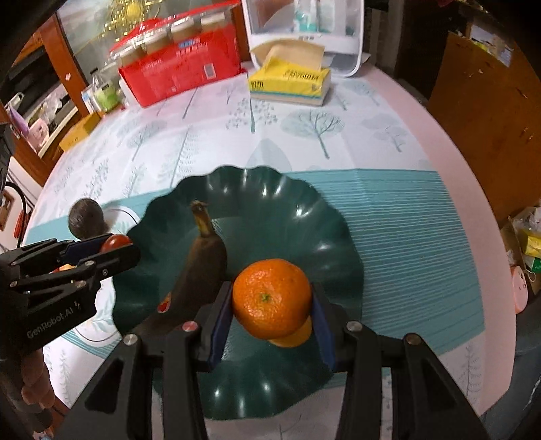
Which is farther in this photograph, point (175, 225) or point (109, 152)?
point (109, 152)

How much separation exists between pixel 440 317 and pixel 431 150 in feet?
0.830

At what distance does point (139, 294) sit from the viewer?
0.173 metres

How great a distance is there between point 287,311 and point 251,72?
1.774 feet

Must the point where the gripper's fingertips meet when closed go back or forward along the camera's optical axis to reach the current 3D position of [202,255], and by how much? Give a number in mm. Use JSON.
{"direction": "forward", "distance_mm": 20}

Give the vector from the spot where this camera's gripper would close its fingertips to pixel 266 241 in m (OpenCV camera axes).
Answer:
(-0.006, -0.028, 0.062)

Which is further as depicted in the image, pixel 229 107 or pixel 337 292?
pixel 229 107

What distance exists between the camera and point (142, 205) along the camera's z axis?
23.9 cm

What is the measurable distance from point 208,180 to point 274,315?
0.166 metres

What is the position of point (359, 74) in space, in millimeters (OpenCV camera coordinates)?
(221, -395, 370)

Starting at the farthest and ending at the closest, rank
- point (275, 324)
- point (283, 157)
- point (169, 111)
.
point (169, 111) > point (283, 157) > point (275, 324)

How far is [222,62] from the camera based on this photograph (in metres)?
0.350

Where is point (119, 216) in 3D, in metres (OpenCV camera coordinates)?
(-0.217, -0.023, 0.236)

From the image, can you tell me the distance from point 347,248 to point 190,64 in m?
0.496

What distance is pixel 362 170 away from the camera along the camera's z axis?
227mm

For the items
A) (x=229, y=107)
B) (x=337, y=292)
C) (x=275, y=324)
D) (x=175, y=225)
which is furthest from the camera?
(x=229, y=107)

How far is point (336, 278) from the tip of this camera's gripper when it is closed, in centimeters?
5.7

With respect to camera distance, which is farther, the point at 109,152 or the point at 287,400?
the point at 109,152

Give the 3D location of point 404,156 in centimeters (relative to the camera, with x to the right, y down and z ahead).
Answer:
(18.9, -10.8, 23.5)

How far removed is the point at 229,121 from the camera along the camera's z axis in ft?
0.978

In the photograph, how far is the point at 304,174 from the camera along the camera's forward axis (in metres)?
0.232

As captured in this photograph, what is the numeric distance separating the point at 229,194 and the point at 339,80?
383 mm

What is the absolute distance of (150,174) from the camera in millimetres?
264

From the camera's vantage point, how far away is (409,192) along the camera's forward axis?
20.8 centimetres

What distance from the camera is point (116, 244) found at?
0.130 metres

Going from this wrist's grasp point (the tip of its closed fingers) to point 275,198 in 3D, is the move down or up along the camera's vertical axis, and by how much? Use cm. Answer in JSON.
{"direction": "up", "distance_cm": 7.0}

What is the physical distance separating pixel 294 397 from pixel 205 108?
445mm
